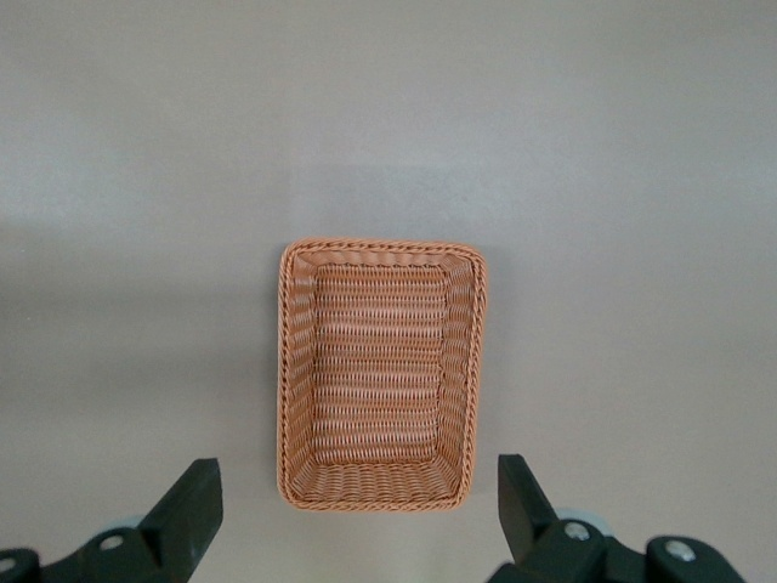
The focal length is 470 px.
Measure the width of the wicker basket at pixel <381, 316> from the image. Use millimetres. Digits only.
241
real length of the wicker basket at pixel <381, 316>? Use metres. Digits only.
0.339
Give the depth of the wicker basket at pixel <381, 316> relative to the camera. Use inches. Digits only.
24.3
